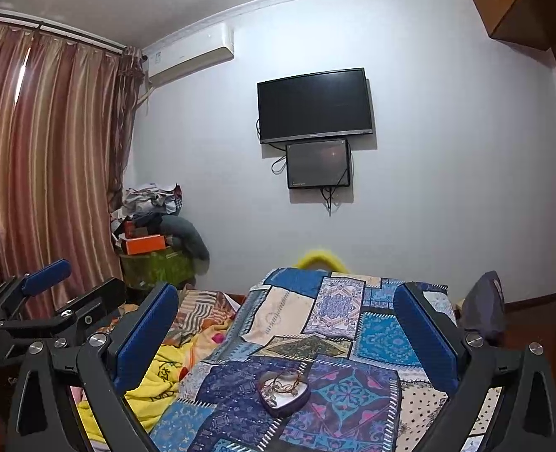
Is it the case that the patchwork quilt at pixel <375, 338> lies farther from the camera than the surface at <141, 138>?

Nope

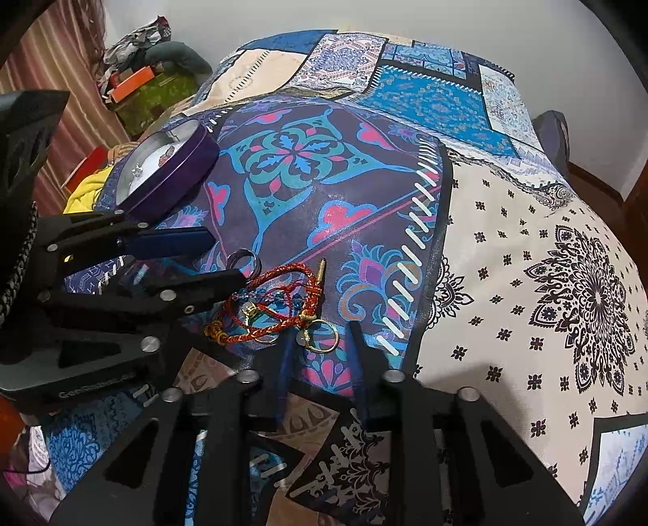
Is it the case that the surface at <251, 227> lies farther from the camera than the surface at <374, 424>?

Yep

